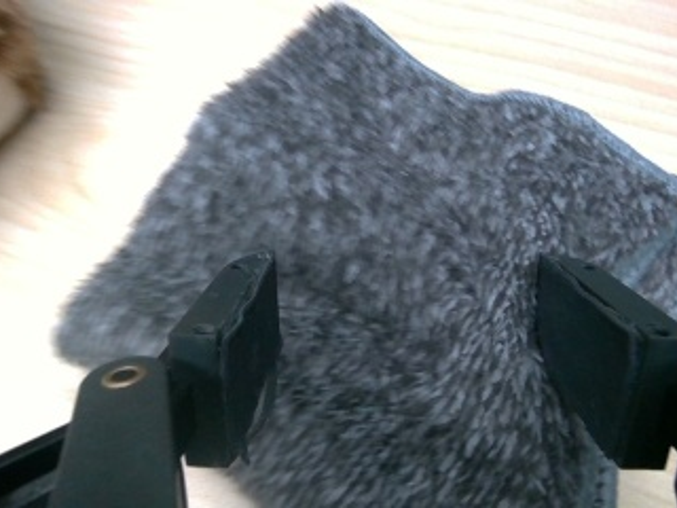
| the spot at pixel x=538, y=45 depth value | 7.0 inches |
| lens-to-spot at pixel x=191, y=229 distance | 5.3 inches |
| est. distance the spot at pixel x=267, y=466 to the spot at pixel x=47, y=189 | 4.8 inches |
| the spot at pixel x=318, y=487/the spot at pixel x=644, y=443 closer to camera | The spot at pixel x=644, y=443 |
